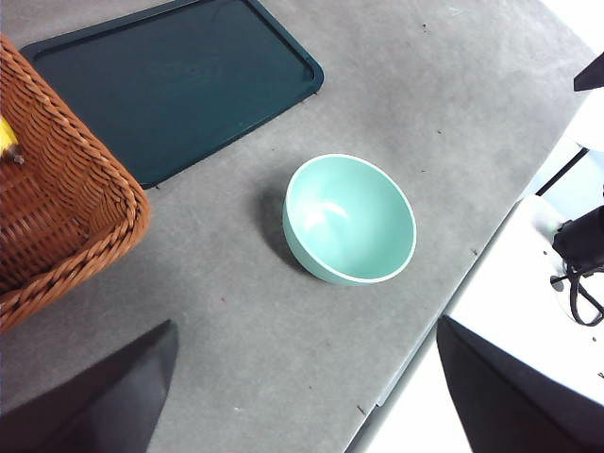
The distance from the gripper fingertips to the tray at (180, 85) is what?
Answer:
The gap is 35.8 cm.
from the fingertips, is the bowl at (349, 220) under 10 cm away
Return a boolean.
Answer:
false
